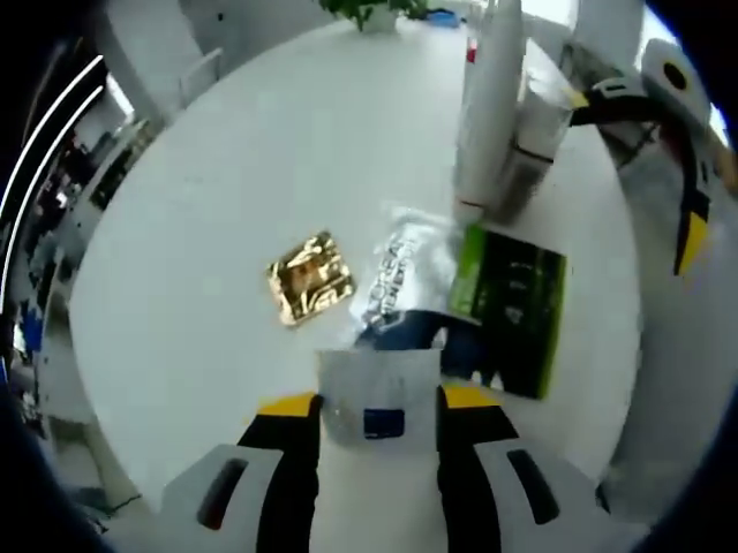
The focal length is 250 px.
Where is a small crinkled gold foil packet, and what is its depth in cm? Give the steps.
Location: (311, 279)
Edge pixels: (274, 296), (343, 260)
Size in pixels = √((343 − 274)² + (296 − 260)²) = 78 px
Real size ≈ 6.4 cm
Depth = focal length × real size / size in pixels = 250 × 6.4 / 78 = 20.5 cm
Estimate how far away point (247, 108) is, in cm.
35.9
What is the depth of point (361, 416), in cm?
11.1
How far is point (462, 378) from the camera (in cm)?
14.4
